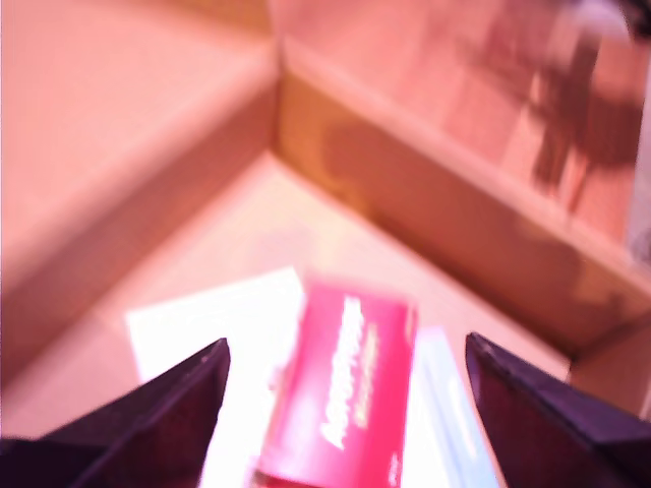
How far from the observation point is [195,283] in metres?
0.223

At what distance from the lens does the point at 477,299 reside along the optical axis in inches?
9.58

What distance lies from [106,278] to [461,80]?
10.34 inches

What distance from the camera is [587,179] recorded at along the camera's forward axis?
287 mm

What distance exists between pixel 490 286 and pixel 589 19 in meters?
0.277

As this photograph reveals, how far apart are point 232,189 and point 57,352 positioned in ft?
0.366

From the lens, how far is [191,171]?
0.209 metres

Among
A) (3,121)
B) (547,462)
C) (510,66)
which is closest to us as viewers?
(547,462)

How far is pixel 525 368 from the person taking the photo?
0.104 meters

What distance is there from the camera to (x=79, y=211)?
16.7 centimetres

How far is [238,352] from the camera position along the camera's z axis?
0.688 feet

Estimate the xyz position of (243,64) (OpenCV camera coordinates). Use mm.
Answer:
(-39, -85, 213)

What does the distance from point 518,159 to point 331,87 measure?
144mm

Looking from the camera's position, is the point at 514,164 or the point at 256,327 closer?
the point at 256,327

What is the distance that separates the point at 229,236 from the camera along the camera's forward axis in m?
0.238

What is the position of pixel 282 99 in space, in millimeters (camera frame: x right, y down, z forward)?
(-23, -75, 232)

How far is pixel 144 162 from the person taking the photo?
18.1cm

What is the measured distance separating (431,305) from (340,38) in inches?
8.18

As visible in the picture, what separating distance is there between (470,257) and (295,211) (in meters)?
0.096

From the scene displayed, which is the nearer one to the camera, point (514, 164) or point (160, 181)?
point (160, 181)

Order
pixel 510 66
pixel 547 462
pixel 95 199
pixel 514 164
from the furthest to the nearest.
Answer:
pixel 510 66
pixel 514 164
pixel 95 199
pixel 547 462

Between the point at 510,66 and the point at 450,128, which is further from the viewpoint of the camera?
the point at 510,66

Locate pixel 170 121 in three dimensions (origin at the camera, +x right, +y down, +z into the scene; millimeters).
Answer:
(-66, -53, 191)
